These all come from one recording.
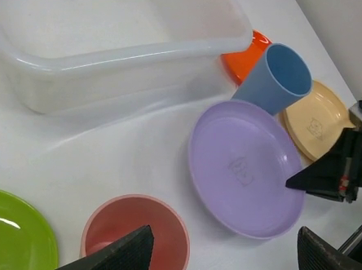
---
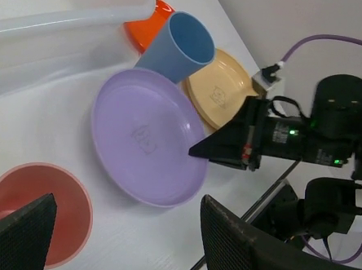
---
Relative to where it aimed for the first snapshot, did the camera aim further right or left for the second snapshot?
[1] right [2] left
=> [1] right
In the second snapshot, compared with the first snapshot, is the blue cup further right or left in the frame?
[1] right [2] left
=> [2] left
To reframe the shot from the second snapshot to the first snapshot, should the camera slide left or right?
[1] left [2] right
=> [1] left
